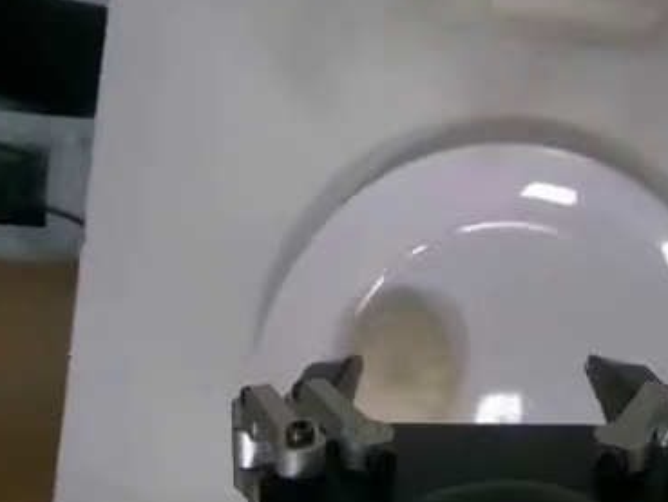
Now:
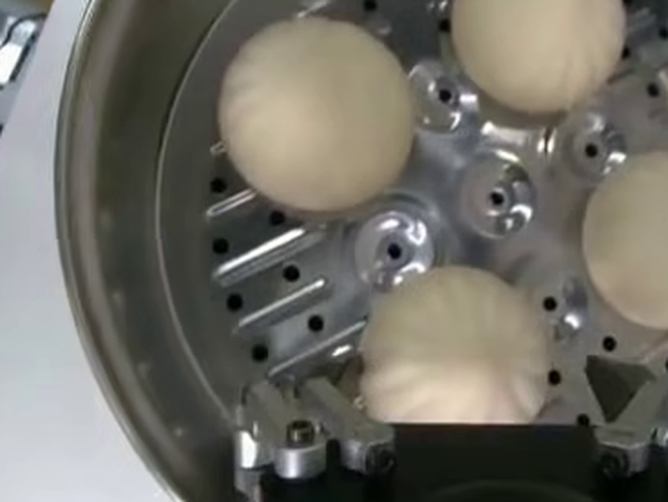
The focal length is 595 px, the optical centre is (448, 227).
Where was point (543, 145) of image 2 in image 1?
out of view
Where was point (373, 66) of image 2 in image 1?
out of view
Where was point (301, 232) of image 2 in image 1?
out of view
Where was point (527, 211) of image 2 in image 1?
out of view
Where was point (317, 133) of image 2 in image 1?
out of view
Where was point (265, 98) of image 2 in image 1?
out of view
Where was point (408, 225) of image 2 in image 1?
out of view
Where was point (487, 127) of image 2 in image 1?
out of view
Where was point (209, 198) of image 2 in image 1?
out of view
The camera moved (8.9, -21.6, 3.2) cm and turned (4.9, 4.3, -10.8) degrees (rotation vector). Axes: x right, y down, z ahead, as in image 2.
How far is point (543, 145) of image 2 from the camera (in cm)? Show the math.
In image 1: out of view, so can't triangulate
Depth ≈ 26.8 cm
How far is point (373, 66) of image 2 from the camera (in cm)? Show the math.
In image 1: out of view, so can't triangulate
Depth ≈ 21.6 cm
